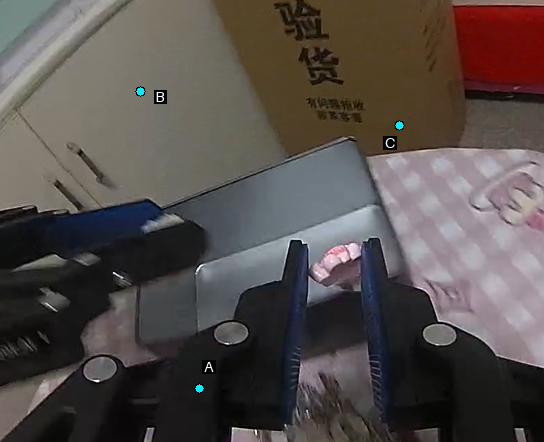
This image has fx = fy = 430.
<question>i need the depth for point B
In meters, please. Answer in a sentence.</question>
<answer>Seen from the camera, point B lies at a depth of 0.808 m.</answer>
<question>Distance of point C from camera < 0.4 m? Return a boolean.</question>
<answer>False</answer>
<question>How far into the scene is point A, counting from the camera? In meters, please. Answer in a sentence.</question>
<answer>The photo places point A at a depth of 0.069 m.</answer>
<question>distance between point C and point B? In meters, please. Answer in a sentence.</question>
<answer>As the crow flies, point C to point B is 0.575 m.</answer>
